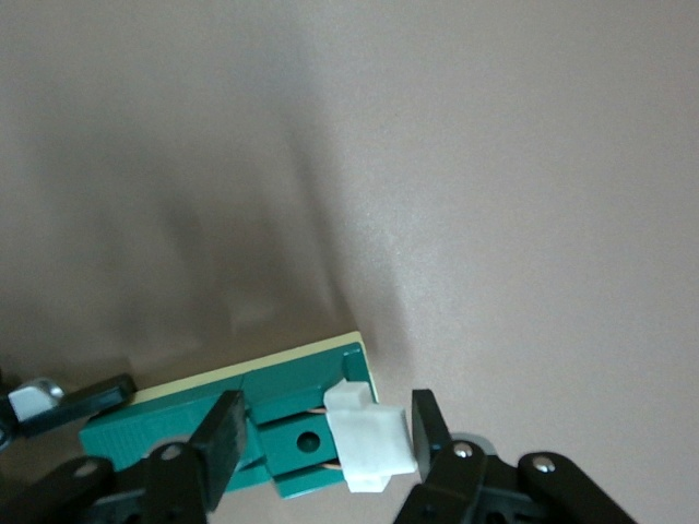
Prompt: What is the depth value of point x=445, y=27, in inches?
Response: 7.4

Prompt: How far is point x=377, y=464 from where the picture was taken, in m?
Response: 0.145

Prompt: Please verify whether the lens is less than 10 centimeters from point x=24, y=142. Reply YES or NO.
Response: NO

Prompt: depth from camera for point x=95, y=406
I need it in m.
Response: 0.172

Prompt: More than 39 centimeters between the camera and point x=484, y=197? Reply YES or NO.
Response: NO

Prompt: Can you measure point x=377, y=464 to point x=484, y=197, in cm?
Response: 12.6

